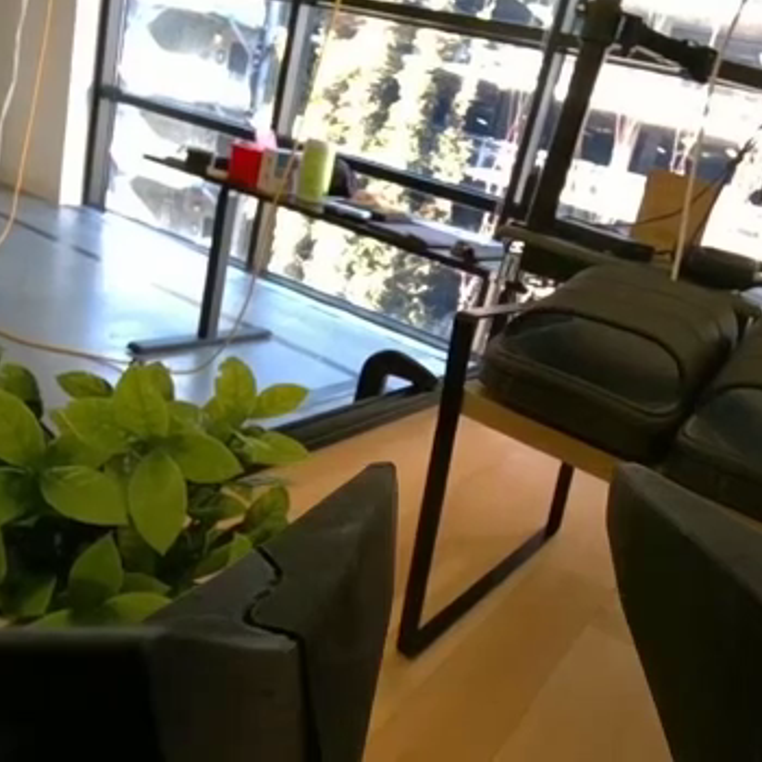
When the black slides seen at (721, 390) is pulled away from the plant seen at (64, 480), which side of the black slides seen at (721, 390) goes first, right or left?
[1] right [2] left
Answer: 1
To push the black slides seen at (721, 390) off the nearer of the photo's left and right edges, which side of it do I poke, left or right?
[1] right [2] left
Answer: 2
